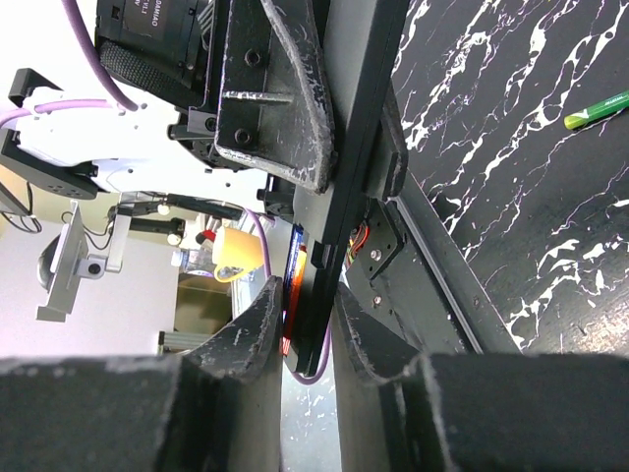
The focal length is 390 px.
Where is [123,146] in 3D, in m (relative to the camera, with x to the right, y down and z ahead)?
(-0.173, -0.084, 0.340)

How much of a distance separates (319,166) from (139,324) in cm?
261.1

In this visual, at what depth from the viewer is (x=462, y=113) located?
40.6 cm

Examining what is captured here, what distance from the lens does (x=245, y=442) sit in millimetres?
61

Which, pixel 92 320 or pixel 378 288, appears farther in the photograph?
pixel 92 320

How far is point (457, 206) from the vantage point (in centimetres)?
38.5

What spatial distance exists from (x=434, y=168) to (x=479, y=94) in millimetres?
85

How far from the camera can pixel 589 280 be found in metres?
0.264

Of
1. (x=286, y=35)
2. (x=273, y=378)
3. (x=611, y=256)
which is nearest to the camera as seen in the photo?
(x=273, y=378)

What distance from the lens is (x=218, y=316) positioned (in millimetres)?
3064

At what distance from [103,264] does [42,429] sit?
0.890 m

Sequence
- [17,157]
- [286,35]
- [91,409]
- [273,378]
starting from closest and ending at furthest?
[91,409], [273,378], [286,35], [17,157]

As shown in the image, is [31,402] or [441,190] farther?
[441,190]

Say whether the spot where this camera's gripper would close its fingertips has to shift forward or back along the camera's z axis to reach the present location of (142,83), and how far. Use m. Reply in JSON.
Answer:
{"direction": "forward", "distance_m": 0.073}

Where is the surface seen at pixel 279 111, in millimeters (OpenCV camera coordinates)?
(-13, -43, 129)

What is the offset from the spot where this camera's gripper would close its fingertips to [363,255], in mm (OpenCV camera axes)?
(60, 0, 353)

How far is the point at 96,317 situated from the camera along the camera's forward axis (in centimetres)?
229.7

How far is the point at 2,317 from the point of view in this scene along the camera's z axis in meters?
2.078

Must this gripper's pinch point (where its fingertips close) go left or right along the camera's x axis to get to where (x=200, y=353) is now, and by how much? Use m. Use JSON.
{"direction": "left", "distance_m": 0.023}

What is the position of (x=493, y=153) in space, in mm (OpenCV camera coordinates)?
(164, -81, 359)

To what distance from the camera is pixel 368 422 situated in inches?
2.60

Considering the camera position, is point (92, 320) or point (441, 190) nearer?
point (441, 190)

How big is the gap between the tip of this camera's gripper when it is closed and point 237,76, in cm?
8.9

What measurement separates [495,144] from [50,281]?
2.203 ft

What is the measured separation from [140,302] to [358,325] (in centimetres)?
267.2

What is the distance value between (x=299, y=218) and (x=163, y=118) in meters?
0.240

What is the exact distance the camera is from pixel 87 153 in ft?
1.171
